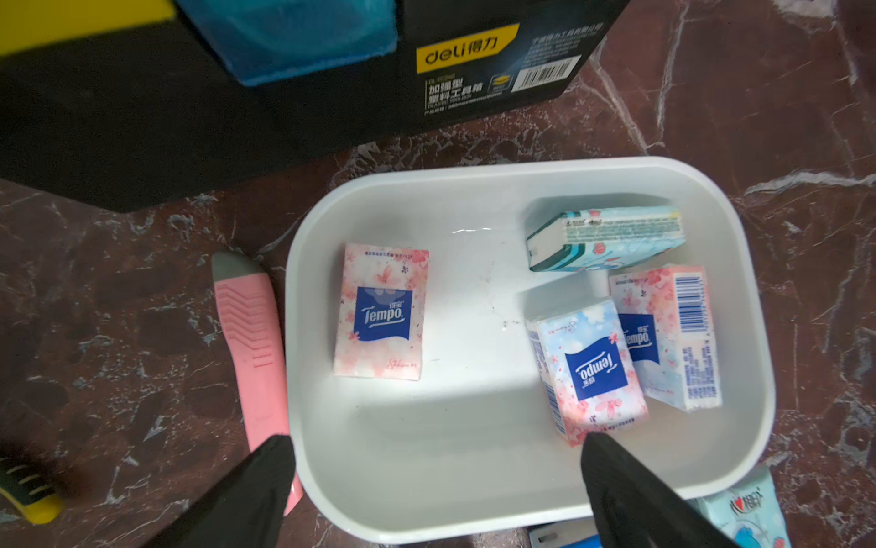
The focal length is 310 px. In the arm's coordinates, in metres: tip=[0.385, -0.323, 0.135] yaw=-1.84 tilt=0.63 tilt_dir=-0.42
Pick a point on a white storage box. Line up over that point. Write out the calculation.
White storage box: at (436, 457)
Going straight down, the gripper lands at: (419, 380)
Error right in the picture ≈ 0.010 m
Error up in the picture ≈ -0.042 m
Picture right, in the arm's axes = (cos(yaw), sin(yaw)) = (cos(-1.84), sin(-1.84)) = (-0.266, -0.964)
Picture up, in the arm's axes = (-sin(yaw), cos(yaw)) = (0.964, -0.266)
Move = error right × picture right + error up × picture up = 0.010 × (-0.266, -0.964) + (-0.042) × (0.964, -0.266) = (-0.043, 0.002) m
New position = tip + move = (0.385, -0.323) + (-0.043, 0.002) = (0.342, -0.321) m
Distance to move = √((-0.043)² + 0.002²) = 0.043 m
Lined up already (within 0.02 m)? 0.043 ≥ 0.02, so no
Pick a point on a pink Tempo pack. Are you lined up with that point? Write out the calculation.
Pink Tempo pack: at (378, 347)
Going straight down, the gripper lands at: (419, 380)
Error right in the picture ≈ -0.025 m
Error up in the picture ≈ 0.022 m
Picture right, in the arm's axes = (cos(yaw), sin(yaw)) = (cos(-1.84), sin(-1.84)) = (-0.266, -0.964)
Picture up, in the arm's axes = (-sin(yaw), cos(yaw)) = (0.964, -0.266)
Move = error right × picture right + error up × picture up = -0.025 × (-0.266, -0.964) + 0.022 × (0.964, -0.266) = (0.028, 0.018) m
New position = tip + move = (0.385, -0.323) + (0.028, 0.018) = (0.413, -0.305) m
Distance to move = √(0.028² + 0.018²) = 0.033 m
Lined up (within 0.02 m)? 0.033 ≥ 0.02, so no
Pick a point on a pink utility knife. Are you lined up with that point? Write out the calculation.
Pink utility knife: at (244, 292)
Going straight down, the gripper lands at: (419, 380)
Error right in the picture ≈ -0.111 m
Error up in the picture ≈ 0.054 m
Picture right, in the arm's axes = (cos(yaw), sin(yaw)) = (cos(-1.84), sin(-1.84)) = (-0.266, -0.964)
Picture up, in the arm's axes = (-sin(yaw), cos(yaw)) = (0.964, -0.266)
Move = error right × picture right + error up × picture up = -0.111 × (-0.266, -0.964) + 0.054 × (0.964, -0.266) = (0.082, 0.093) m
New position = tip + move = (0.385, -0.323) + (0.082, 0.093) = (0.467, -0.230) m
Distance to move = √(0.082² + 0.093²) = 0.124 m
Lined up (within 0.02 m)? 0.124 ≥ 0.02, so no
